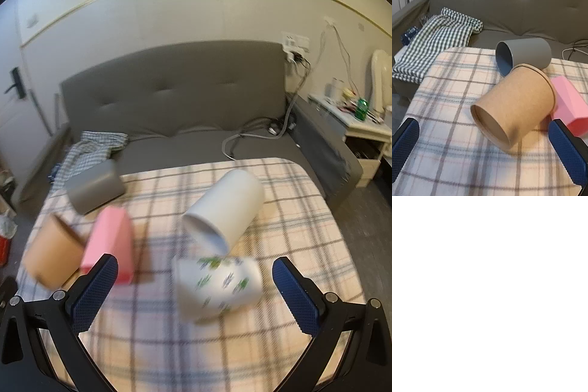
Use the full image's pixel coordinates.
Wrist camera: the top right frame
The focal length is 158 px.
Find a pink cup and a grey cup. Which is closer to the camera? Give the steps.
Pink cup: at (571, 105), depth ≈ 18.9 cm
Grey cup: at (525, 56), depth ≈ 27.4 cm
Depths: 18.9 < 27.4
Answer: pink cup
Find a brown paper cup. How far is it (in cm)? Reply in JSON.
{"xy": [515, 105], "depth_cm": 16.7}
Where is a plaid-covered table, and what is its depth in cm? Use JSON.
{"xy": [463, 169], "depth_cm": 17.4}
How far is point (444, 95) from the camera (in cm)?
26.7
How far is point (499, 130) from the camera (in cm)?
18.7
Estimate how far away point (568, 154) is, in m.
0.073
